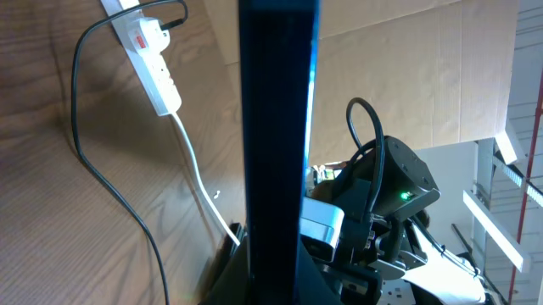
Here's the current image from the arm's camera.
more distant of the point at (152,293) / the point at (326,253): point at (152,293)
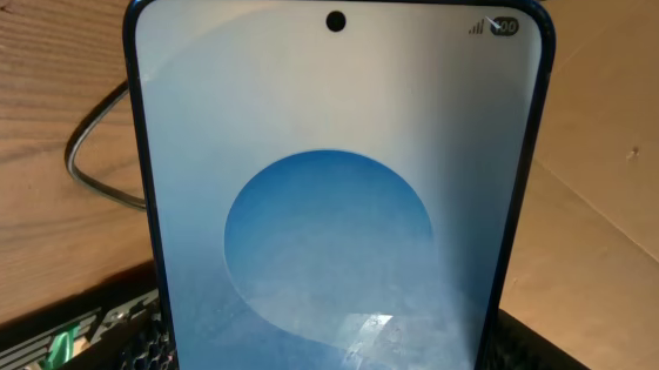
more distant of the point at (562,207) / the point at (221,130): point at (562,207)
